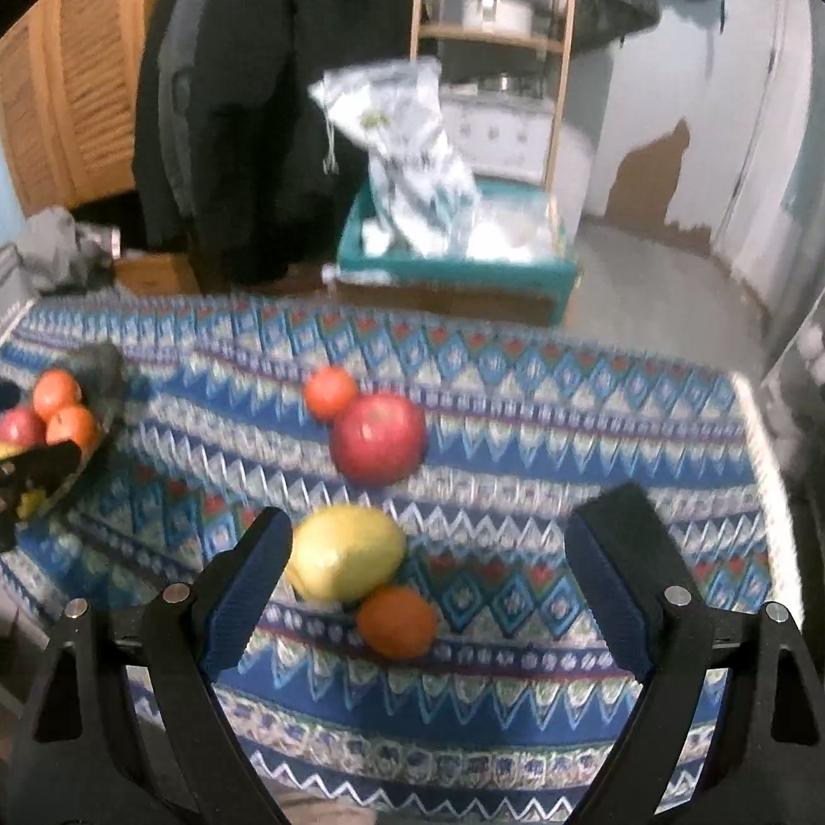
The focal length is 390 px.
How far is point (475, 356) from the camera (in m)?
0.358
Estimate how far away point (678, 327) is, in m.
1.046
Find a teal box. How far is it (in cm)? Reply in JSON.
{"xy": [553, 279], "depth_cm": 52.4}
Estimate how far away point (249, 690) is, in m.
0.182
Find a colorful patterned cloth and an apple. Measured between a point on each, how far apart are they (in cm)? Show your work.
Colorful patterned cloth: pixel (517, 703), depth ≈ 19.3 cm
Apple: pixel (380, 436), depth ≈ 26.2 cm
Offset across the image ≈ 19.0 cm
Depth offset = 26.2 - 19.3 = 6.9 cm
Distance = √(offset across the image² + depth offset²) = √(19.0² + 6.9²) = 20.2 cm
